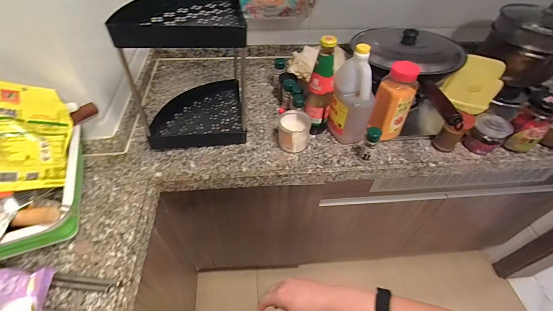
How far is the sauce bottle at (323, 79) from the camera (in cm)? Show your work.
Opposite edges: (328, 35), (314, 134)
True size ≈ 26.2 cm
Size in pixels = √((328 - 314)² + (134 - 35)²) = 100 px
Focal length ≈ 280 px
Distance = focal length · true size / size in pixels = 280 · 26.2 / 100 = 73.4 cm
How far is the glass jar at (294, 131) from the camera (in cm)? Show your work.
Opposite edges: (294, 110), (294, 153)
True size ≈ 11.8 cm
Size in pixels = 153 - 110 = 43 px
Distance = focal length · true size / size in pixels = 280 · 11.8 / 43 = 76.8 cm
